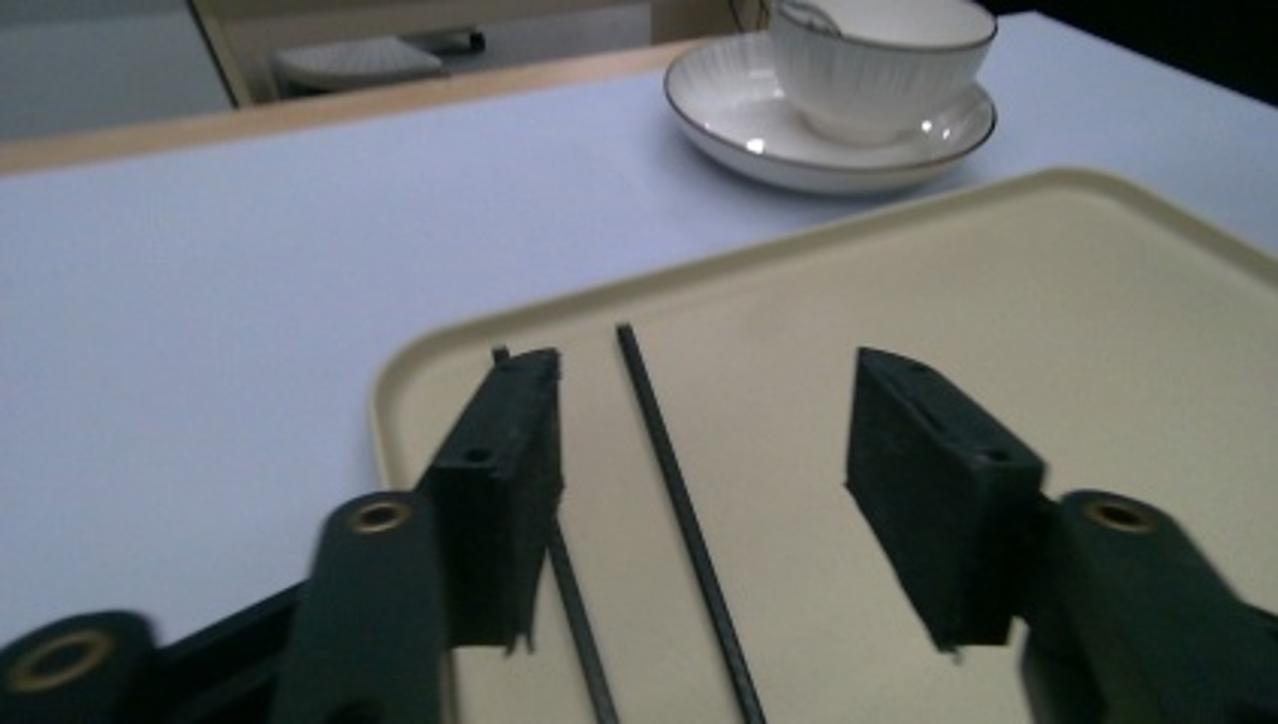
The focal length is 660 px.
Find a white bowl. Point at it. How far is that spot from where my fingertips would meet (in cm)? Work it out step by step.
Where the fingertips would meet: pixel (695, 405), depth ≈ 11.4 cm
White bowl: pixel (881, 58), depth ≈ 30.2 cm
Forward = object depth - fingertip depth = 30.2 - 11.4 = 18.8 cm
Right of the fingertips ≈ 10.3 cm
Down from the fingertips ≈ -14.8 cm
Distance = √(forward² + right² + down²) = √(18.8² + 10.3² + (-14.8)²) = 26.0 cm
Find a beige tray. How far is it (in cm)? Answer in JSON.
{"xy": [1083, 306], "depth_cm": 27.8}
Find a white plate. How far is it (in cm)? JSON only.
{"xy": [742, 125], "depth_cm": 38.1}
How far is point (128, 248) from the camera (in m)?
0.300
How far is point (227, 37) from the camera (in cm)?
117.2
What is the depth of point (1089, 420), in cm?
23.4
